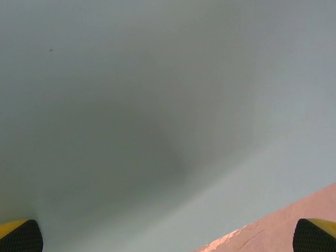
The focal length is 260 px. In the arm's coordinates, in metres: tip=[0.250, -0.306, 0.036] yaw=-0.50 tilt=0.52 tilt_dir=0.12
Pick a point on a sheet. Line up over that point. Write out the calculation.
Sheet: at (154, 106)
Going straight down, the gripper lands at: (146, 211)
Offset right in the image ≈ 0.004 m
Offset up in the image ≈ 0.044 m
Image right, in the arm's axes = (cos(yaw), sin(yaw)) = (cos(-0.50), sin(-0.50)) = (0.878, -0.479)
Image up, in the arm's axes = (-sin(yaw), cos(yaw)) = (0.479, 0.878)
Move = offset right × image right + offset up × image up = 0.004 × (0.878, -0.479) + 0.044 × (0.479, 0.878) = (0.025, 0.037) m
Target = tip + move = (0.250, -0.306) + (0.025, 0.037) = (0.275, -0.269) m
Length of the move = √(0.025² + 0.037²) = 0.045 m
Lined up before moving (within 0.02 m)? 0.045 ≥ 0.02, so no
